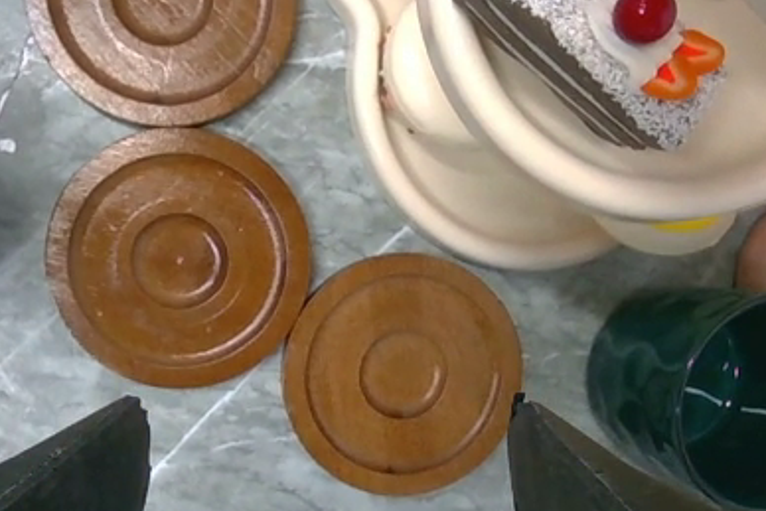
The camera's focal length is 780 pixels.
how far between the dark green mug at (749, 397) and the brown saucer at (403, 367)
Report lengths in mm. Around 165 mm.
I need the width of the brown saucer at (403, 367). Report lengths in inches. Around 4.2 in.
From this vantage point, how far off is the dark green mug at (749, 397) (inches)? Around 14.3 in.
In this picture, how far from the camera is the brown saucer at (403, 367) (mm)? Around 350 mm.
